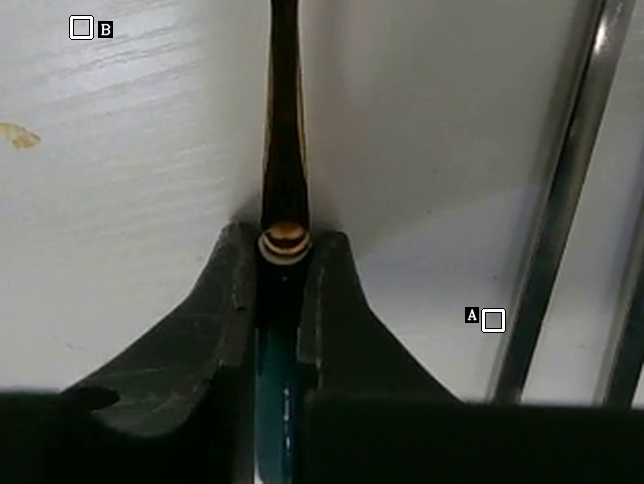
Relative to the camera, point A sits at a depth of 0.162 meters.
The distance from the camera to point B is 0.118 meters.
